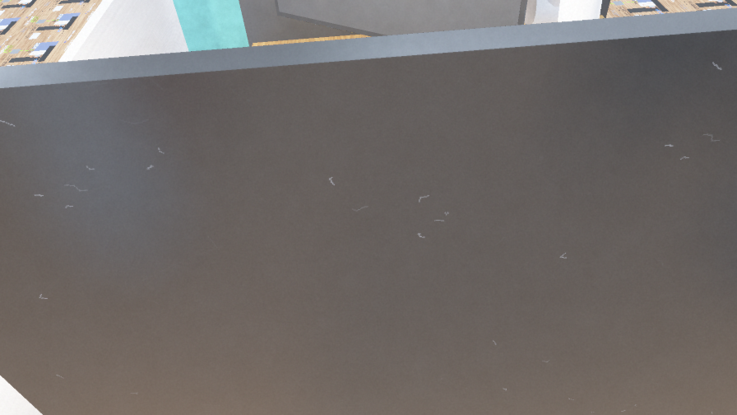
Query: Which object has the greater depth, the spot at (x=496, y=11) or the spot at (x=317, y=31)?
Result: The spot at (x=317, y=31) sits farther back.
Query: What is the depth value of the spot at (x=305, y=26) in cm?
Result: I'd say 136.8 cm.
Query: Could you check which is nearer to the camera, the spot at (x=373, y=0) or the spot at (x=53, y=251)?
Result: Should be the spot at (x=53, y=251).
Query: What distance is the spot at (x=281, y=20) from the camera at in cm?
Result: I'd say 135.2 cm.
